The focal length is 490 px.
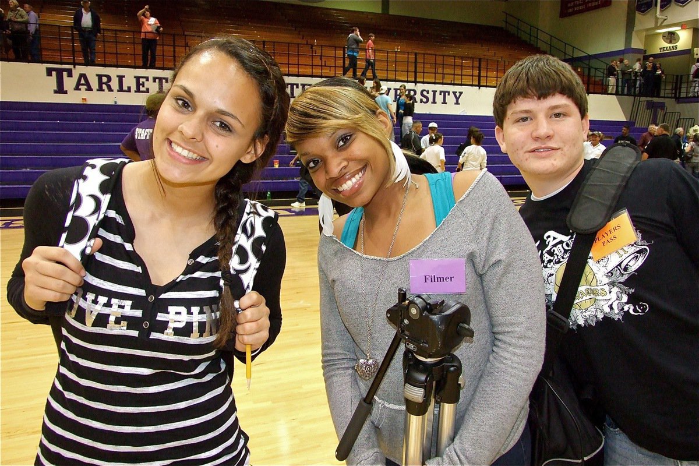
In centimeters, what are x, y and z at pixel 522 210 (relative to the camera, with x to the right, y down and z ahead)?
(54, -7, 152)

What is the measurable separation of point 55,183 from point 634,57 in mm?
21260

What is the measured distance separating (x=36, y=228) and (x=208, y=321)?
0.43 m

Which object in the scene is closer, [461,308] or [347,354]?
[461,308]

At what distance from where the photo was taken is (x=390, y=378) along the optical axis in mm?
1158

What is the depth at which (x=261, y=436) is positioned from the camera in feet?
7.88

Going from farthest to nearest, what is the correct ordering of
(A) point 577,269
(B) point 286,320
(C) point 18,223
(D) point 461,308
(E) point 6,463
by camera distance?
(C) point 18,223, (B) point 286,320, (E) point 6,463, (A) point 577,269, (D) point 461,308

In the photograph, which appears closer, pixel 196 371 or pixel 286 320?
pixel 196 371

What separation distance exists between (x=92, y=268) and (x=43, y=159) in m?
9.70

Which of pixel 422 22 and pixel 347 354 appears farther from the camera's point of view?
pixel 422 22

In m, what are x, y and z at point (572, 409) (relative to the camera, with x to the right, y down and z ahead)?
(0.54, 0.43, 1.17)

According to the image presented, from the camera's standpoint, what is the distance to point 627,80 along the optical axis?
53.2 feet

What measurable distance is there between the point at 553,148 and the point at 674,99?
19767 millimetres

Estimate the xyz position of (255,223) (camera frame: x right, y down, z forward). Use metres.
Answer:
(-0.23, -0.02, 1.19)

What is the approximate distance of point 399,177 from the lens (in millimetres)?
1196

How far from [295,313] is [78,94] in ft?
31.4

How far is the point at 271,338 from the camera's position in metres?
1.23

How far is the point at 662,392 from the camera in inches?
45.3

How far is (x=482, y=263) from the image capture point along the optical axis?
1056mm

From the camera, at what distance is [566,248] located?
4.21 ft

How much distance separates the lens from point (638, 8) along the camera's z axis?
57.8 feet

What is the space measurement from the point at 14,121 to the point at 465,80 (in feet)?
42.4

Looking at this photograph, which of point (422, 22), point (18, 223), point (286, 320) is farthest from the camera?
point (422, 22)
